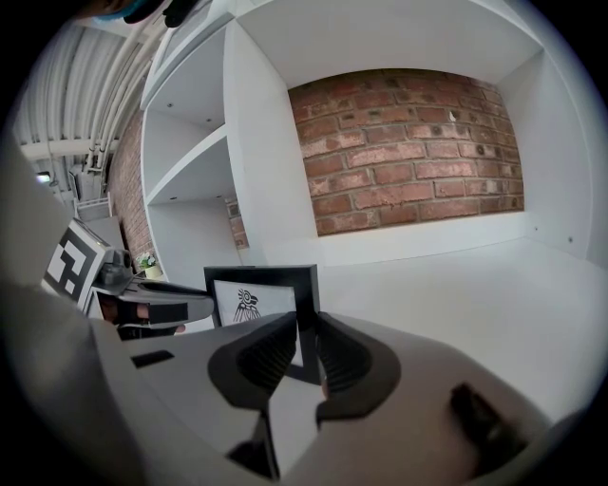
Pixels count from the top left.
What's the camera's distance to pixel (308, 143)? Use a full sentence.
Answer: The distance between the lens and pixel (308, 143) is 14.8 inches.
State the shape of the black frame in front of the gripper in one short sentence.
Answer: The black frame is rectangular.
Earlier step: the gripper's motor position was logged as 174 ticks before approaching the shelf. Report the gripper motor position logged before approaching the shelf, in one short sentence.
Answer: The logged gripper motor position was 174 ticks.
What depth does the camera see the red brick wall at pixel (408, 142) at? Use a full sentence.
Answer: The red brick wall at pixel (408, 142) sits 11.9 inches from the camera.
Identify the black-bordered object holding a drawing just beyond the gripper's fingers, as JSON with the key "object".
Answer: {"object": "picture frame"}
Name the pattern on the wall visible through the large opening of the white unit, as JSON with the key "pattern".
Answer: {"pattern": "brick"}
